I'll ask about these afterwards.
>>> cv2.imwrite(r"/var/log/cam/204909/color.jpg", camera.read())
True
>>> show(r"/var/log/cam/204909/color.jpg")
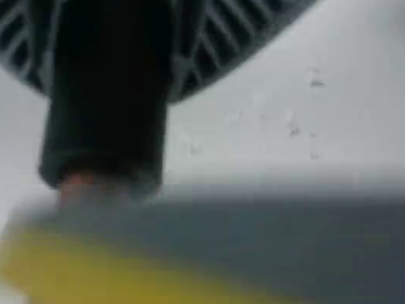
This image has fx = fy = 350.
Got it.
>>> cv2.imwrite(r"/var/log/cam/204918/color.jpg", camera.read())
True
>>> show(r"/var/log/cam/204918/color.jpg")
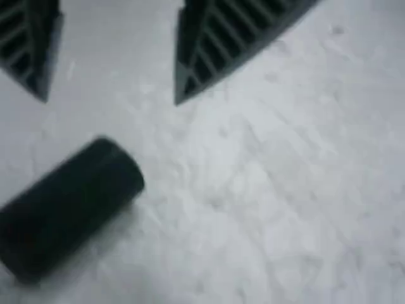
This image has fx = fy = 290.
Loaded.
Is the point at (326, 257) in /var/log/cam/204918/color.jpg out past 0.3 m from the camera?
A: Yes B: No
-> B: No
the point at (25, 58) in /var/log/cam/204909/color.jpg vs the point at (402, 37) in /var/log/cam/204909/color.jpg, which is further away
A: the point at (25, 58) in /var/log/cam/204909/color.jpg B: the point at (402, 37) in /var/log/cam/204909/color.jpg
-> B: the point at (402, 37) in /var/log/cam/204909/color.jpg
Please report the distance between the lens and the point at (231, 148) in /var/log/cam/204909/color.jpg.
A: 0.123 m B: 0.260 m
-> B: 0.260 m
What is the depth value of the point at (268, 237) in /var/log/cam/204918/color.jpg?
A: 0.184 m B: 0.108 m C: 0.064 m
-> A: 0.184 m
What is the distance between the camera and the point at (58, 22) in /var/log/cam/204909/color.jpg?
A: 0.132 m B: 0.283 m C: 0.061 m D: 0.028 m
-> C: 0.061 m
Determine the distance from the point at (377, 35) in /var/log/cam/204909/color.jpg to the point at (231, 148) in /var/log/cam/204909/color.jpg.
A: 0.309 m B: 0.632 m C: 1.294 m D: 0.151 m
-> D: 0.151 m
